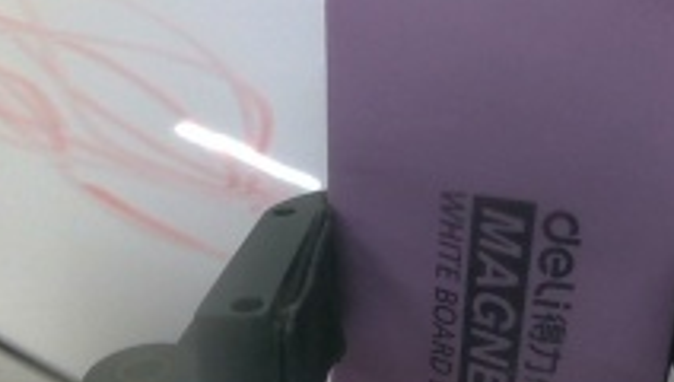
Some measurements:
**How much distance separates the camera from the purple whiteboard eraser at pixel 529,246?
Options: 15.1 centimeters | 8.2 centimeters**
8.2 centimeters

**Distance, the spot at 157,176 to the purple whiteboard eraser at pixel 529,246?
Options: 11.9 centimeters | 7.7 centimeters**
11.9 centimeters

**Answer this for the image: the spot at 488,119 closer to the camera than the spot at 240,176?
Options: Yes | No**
Yes

